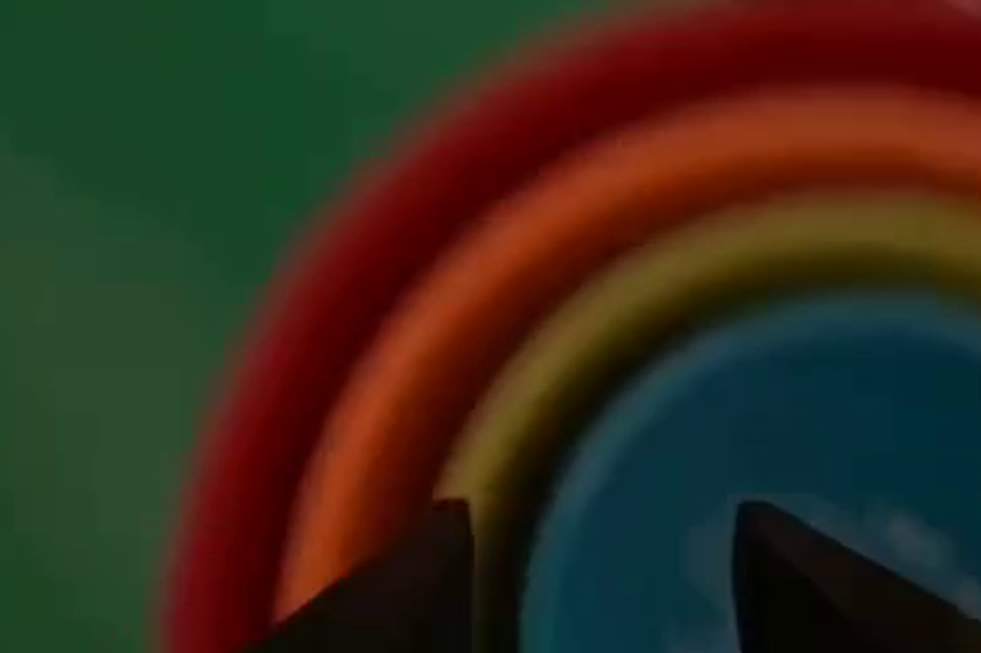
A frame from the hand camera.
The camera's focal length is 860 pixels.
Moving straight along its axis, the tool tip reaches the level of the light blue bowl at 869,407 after 8.6 cm.
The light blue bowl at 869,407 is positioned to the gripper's right.
